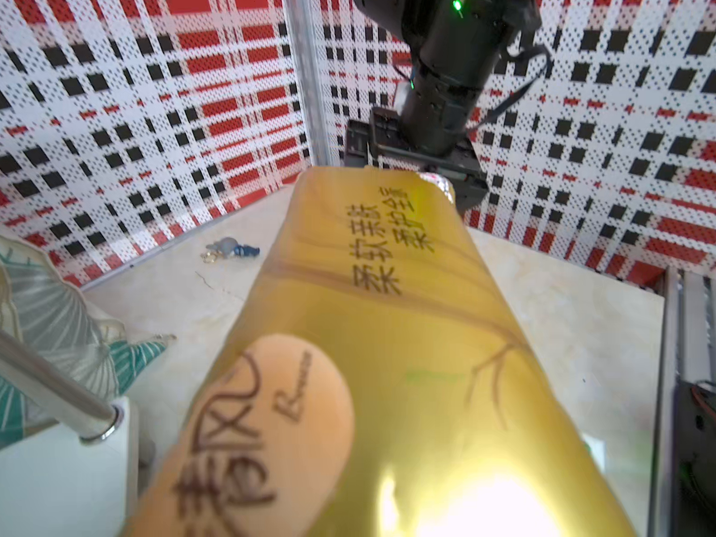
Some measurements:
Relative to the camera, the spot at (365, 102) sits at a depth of 64.0 cm.
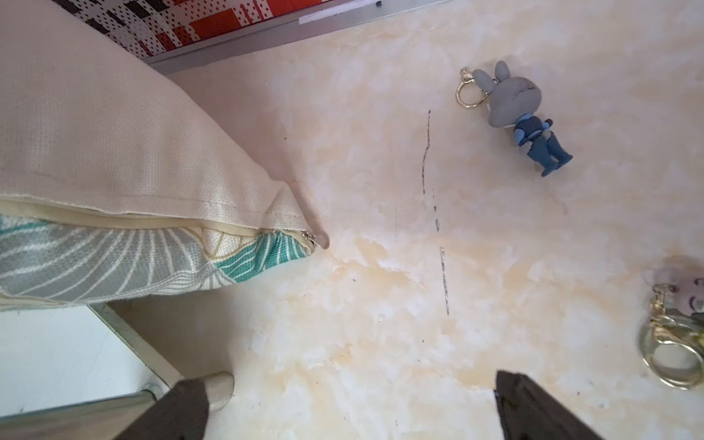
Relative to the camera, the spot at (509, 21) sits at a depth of 25.3 cm.
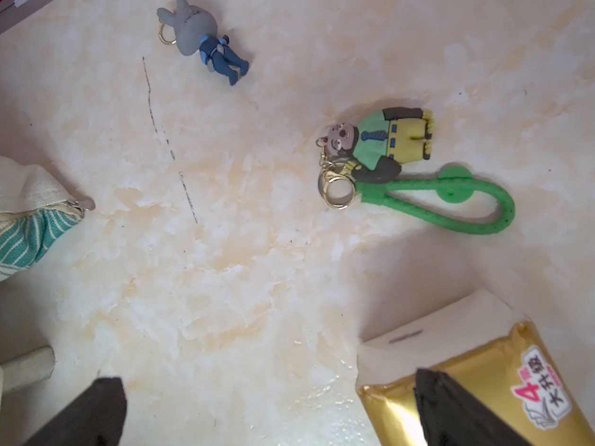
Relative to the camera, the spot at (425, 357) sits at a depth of 15.8 cm.
